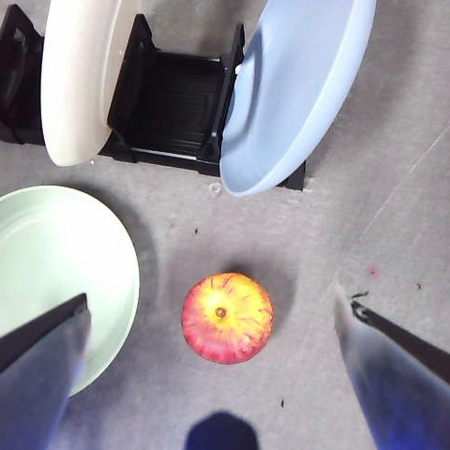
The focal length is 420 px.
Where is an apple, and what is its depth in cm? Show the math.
Location: (228, 308)
Edges: (182, 318), (273, 318)
Size in the image = 273 - 182 = 91 px
Actual size ≈ 6.8 cm
Distance = focal length · actual size / size in the image = 420 · 6.8 / 91 = 31.4 cm
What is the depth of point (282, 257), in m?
0.38
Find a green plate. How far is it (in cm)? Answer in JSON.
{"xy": [46, 244], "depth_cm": 41.5}
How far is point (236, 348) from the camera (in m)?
0.31
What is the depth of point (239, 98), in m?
0.39
